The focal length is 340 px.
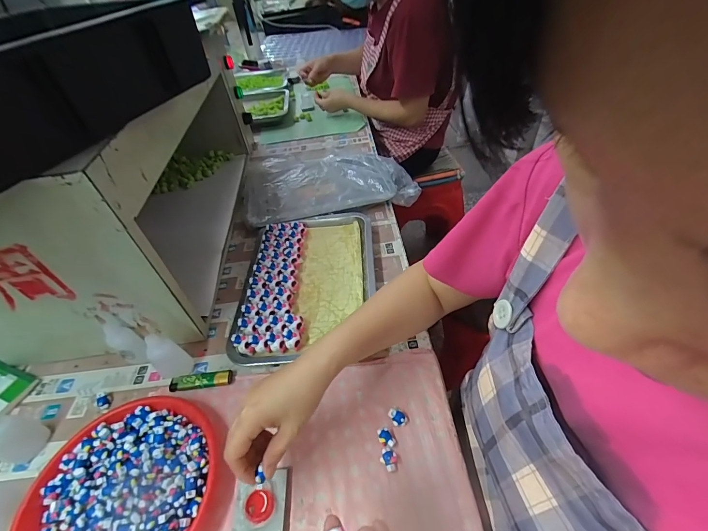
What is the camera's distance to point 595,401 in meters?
0.21

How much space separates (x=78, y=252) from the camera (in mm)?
372

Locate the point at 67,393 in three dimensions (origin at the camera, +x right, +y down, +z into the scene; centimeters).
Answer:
(-38.8, 17.4, 46.0)

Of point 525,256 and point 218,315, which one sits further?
point 218,315

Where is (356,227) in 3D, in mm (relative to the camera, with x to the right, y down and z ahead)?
(5, -70, 615)

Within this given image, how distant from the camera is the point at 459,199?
1.12 meters

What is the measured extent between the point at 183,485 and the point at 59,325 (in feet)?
0.91

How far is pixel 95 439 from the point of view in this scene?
0.39 m

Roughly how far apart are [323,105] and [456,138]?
126.9 cm

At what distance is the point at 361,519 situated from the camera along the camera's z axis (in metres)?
0.33

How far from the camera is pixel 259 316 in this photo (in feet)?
1.61

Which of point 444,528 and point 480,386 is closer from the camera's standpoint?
point 480,386

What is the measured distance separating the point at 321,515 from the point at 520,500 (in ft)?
0.64

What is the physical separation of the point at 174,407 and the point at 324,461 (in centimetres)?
19.1

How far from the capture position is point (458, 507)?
331 millimetres

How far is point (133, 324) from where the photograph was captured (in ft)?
1.50

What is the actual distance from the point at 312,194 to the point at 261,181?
0.404 ft

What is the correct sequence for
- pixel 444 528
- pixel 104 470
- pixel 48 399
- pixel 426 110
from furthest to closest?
pixel 426 110 → pixel 48 399 → pixel 104 470 → pixel 444 528

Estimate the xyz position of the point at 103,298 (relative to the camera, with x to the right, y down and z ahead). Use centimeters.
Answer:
(-31.1, 4.1, 42.2)

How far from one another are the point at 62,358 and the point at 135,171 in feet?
1.03

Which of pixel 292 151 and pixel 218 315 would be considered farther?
pixel 292 151

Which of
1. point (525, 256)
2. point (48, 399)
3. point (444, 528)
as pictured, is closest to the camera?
point (525, 256)

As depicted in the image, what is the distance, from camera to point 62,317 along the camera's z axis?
0.44 m
